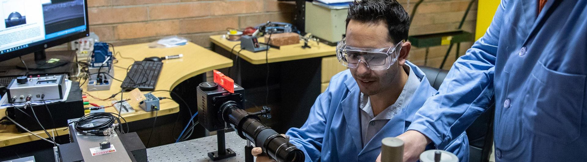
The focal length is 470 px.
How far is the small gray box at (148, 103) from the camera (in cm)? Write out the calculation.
Edge pixels: (138, 102), (159, 102)
True size ≈ 7.9 cm
Size in pixels = 159 − 138 = 21 px
Distance from the camera = focal length × true size ÷ size in pixels = 470 × 7.9 ÷ 21 = 176.8 cm
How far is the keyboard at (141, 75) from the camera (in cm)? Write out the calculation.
Edge pixels: (120, 87), (163, 63)
True size ≈ 22.4 cm
Size in pixels = √((163 − 120)² + (87 − 63)²) = 49 px
Distance from the camera = focal length × true size ÷ size in pixels = 470 × 22.4 ÷ 49 = 214.9 cm
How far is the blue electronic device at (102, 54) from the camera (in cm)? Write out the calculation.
Edge pixels: (101, 42), (101, 67)
True size ≈ 12.0 cm
Size in pixels = 67 − 42 = 25 px
Distance from the camera = focal length × true size ÷ size in pixels = 470 × 12.0 ÷ 25 = 225.6 cm
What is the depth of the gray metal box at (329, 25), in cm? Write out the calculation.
Edge pixels: (304, 22), (345, 22)
True size ≈ 25.1 cm
Size in pixels = 345 − 304 = 41 px
Distance from the camera = focal length × true size ÷ size in pixels = 470 × 25.1 ÷ 41 = 287.7 cm
